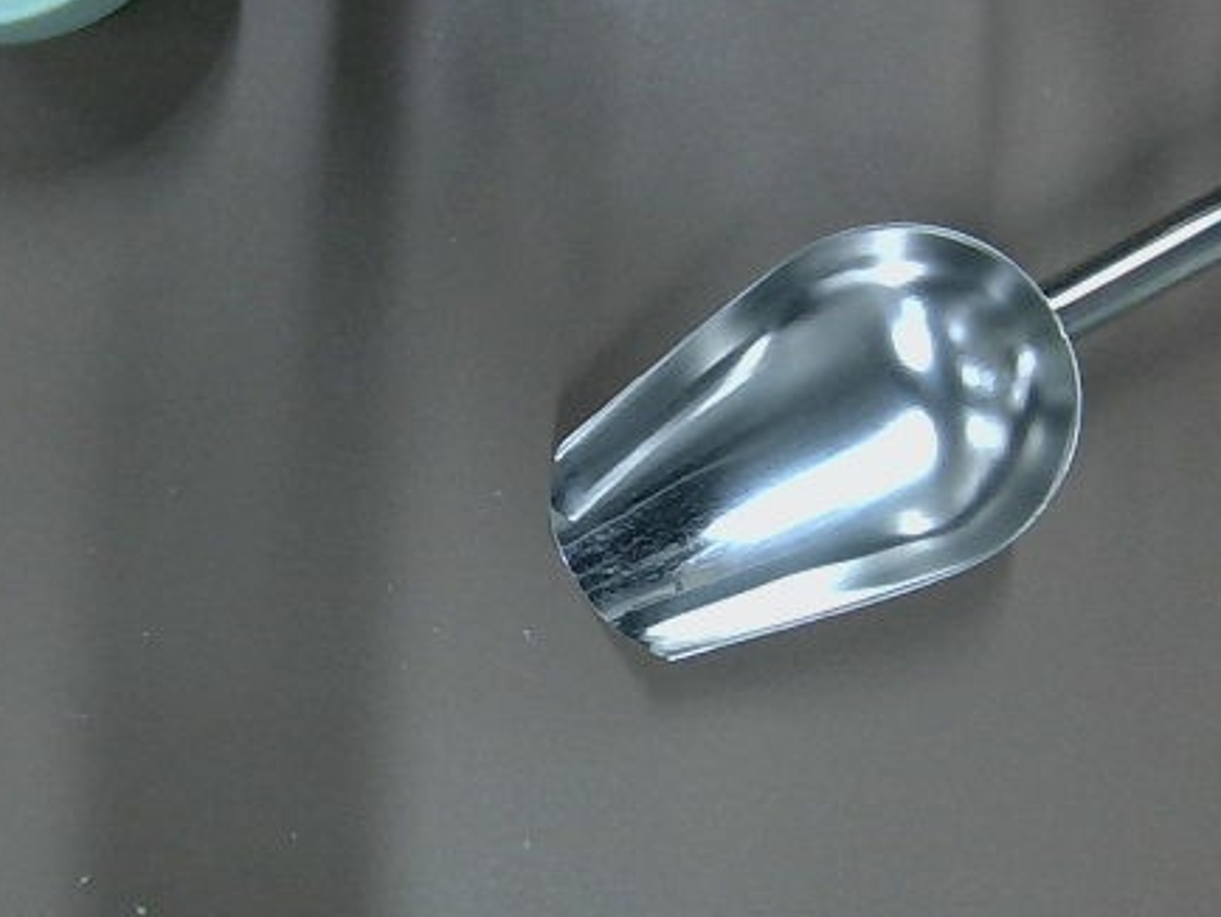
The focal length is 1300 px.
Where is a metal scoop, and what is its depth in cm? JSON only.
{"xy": [859, 428], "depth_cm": 36.2}
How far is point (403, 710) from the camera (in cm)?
38.6
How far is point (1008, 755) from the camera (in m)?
0.381
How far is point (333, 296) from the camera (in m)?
0.388
